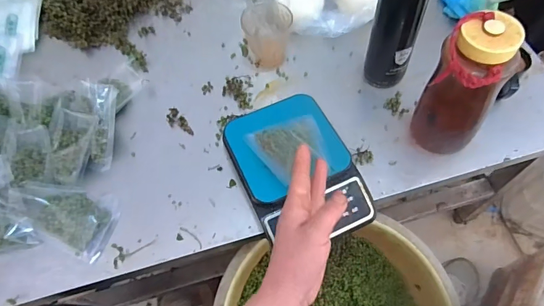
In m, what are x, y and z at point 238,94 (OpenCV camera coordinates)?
(-0.057, -0.099, 0.656)

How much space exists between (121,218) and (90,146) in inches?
4.85

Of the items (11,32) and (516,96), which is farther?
(11,32)

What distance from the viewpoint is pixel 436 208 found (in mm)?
765

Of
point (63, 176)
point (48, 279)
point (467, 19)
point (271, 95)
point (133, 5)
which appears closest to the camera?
point (467, 19)

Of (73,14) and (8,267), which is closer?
(8,267)

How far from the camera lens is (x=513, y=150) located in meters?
0.573

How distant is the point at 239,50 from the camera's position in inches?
27.75

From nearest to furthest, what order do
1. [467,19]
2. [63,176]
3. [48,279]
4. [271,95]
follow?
[467,19]
[48,279]
[63,176]
[271,95]

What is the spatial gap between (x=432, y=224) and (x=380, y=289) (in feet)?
1.234

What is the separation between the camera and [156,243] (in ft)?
1.746

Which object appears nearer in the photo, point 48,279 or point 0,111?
point 48,279

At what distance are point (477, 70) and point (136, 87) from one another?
1.694 feet

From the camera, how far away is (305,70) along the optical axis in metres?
0.673

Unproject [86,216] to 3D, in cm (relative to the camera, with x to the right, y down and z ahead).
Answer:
(-25.4, 8.7, 52.8)

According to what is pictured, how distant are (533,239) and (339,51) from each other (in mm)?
691

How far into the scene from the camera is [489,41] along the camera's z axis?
418 mm

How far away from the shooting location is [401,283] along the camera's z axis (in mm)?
668

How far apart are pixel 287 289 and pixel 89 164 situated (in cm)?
39.4

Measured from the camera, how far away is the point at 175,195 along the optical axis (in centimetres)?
56.7

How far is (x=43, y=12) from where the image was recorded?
2.454 ft

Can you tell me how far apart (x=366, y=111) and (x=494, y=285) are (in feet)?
1.828

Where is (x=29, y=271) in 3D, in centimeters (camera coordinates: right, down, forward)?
(-32.5, 15.9, 51.7)
